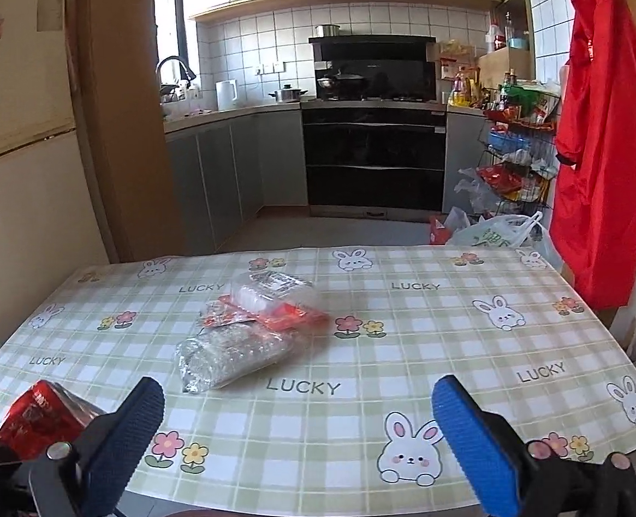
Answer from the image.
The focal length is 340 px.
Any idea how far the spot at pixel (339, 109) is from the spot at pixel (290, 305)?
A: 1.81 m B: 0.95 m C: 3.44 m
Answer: A
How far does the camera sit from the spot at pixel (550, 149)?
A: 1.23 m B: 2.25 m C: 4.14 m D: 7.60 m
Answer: A
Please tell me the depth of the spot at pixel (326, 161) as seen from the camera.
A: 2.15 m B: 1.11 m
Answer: A
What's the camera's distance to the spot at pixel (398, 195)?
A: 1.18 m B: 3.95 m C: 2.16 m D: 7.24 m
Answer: C
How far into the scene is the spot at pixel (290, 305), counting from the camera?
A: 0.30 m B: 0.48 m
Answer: B
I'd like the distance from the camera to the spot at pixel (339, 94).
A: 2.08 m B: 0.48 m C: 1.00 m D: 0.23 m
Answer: A
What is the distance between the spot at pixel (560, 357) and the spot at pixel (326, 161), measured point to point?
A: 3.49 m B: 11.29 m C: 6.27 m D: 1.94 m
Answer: D
